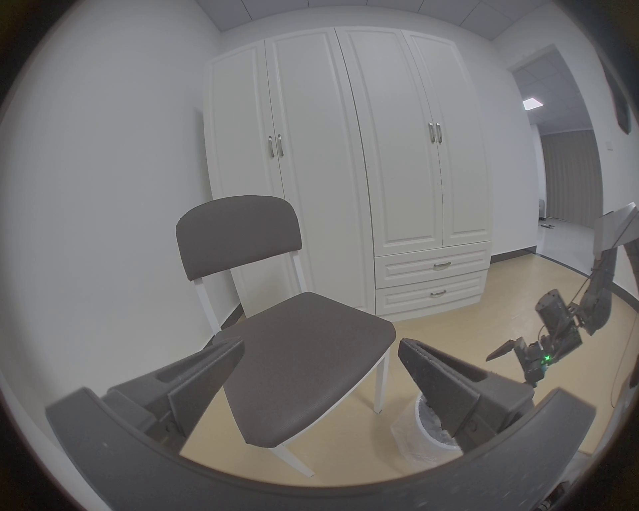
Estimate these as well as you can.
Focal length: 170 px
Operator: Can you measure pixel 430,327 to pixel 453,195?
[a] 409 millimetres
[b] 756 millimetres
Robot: [b] 756 millimetres
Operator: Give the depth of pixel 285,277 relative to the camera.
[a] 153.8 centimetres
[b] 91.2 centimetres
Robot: [b] 91.2 centimetres
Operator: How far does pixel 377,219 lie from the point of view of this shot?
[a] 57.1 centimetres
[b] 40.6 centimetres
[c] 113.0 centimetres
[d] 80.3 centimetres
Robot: [d] 80.3 centimetres
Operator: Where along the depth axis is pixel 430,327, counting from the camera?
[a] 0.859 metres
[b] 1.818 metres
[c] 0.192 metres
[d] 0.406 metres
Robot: [a] 0.859 metres
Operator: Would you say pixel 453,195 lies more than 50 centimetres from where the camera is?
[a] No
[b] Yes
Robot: [b] Yes
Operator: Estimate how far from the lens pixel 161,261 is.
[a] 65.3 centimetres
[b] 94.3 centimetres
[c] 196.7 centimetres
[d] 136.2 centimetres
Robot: [a] 65.3 centimetres
